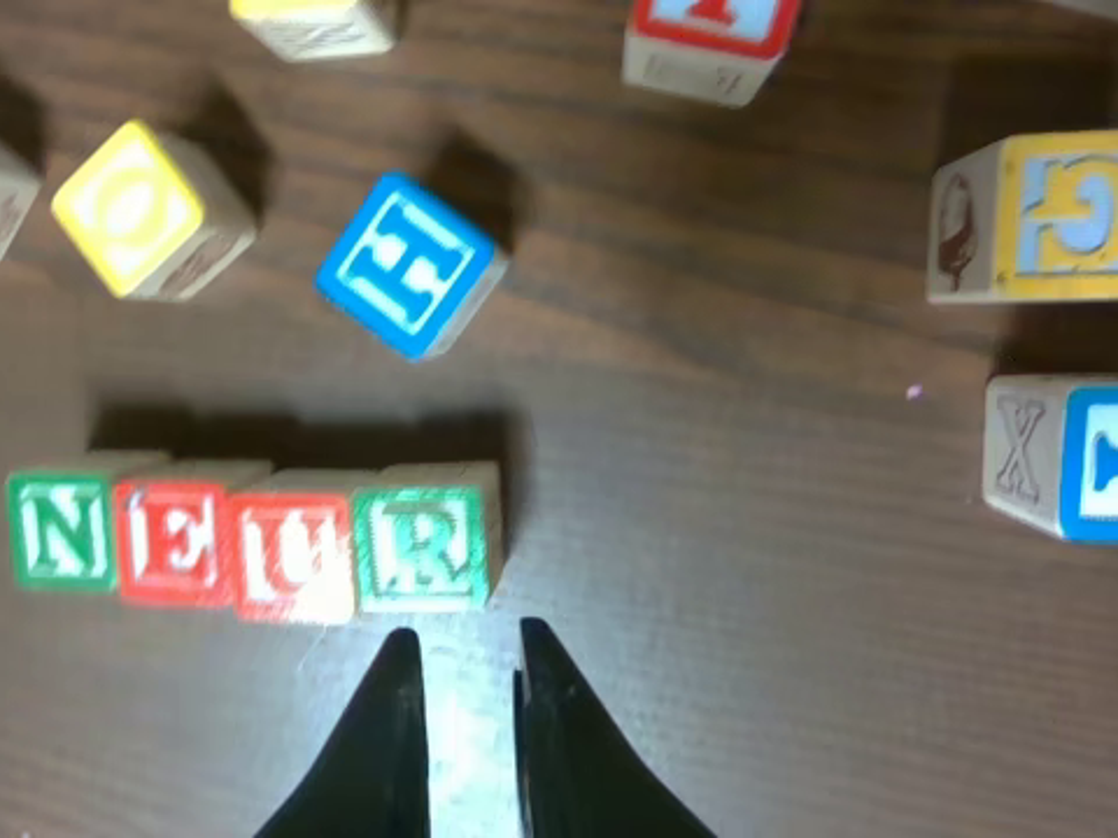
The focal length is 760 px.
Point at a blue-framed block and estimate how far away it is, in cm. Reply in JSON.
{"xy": [413, 257], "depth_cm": 16.3}
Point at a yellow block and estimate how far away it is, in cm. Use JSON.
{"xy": [126, 208], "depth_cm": 17.5}
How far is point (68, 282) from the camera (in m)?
0.21
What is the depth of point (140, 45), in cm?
20.2
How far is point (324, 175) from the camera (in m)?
0.20
